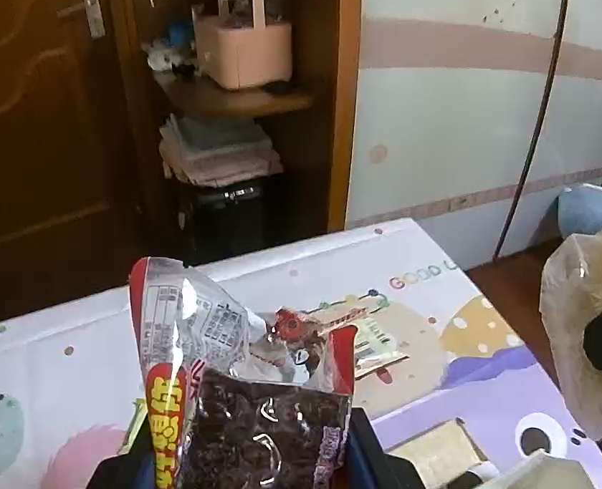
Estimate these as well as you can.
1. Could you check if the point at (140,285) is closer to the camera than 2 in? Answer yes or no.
No
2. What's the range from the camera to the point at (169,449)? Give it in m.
About 0.092 m.
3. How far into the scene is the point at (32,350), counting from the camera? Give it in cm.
Roughly 44.3 cm from the viewpoint.
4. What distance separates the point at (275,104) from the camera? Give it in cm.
Close to 94.1 cm.
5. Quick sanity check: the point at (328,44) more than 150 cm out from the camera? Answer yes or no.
No
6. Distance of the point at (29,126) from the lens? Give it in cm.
Close to 119.2 cm.
